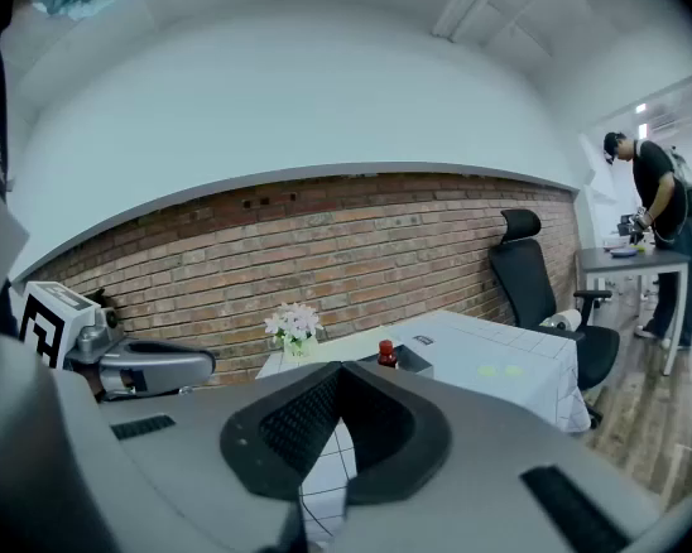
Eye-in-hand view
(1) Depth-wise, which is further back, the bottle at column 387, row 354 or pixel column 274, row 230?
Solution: Looks like pixel column 274, row 230.
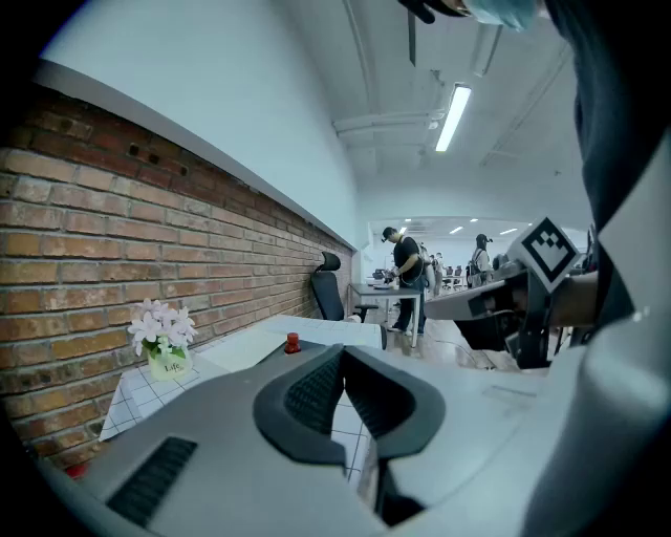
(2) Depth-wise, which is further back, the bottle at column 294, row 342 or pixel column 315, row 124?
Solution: Looks like pixel column 315, row 124.
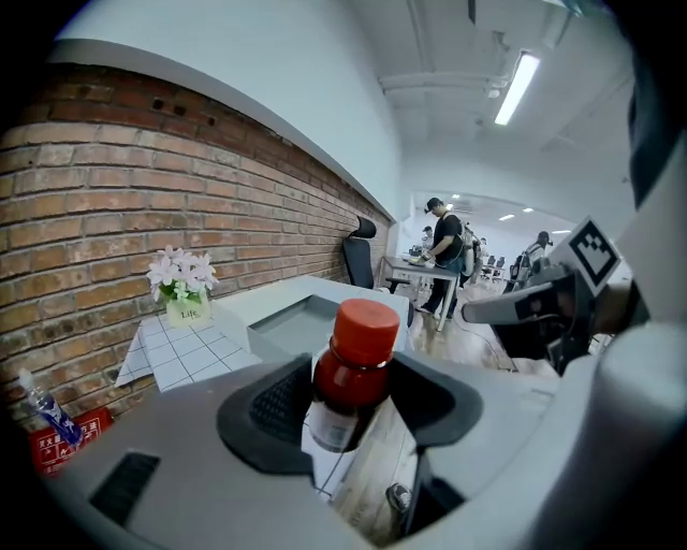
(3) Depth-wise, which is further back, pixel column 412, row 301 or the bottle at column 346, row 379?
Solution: Looks like pixel column 412, row 301.
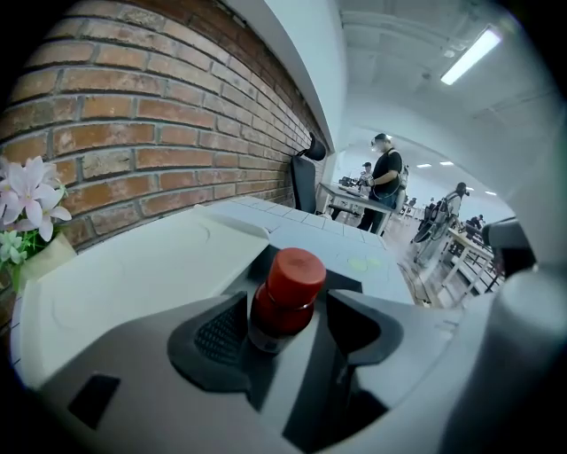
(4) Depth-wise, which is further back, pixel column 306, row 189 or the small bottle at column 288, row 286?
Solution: Looks like pixel column 306, row 189.
